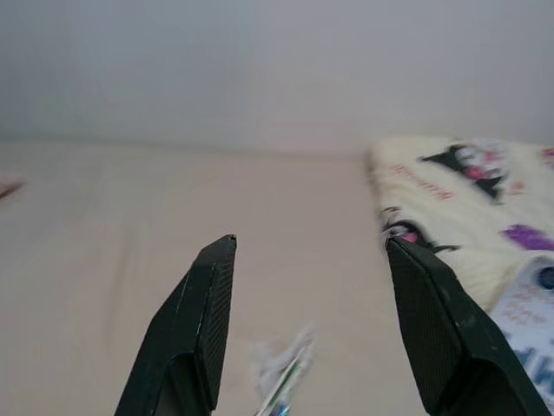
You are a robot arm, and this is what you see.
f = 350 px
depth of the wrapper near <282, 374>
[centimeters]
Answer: 49.1
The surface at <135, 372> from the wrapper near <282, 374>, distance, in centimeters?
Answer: 47.5
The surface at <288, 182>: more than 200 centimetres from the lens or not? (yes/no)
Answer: No.
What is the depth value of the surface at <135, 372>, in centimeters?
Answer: 6.4
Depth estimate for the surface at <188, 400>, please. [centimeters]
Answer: 7.1
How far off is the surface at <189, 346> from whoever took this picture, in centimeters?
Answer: 6.7
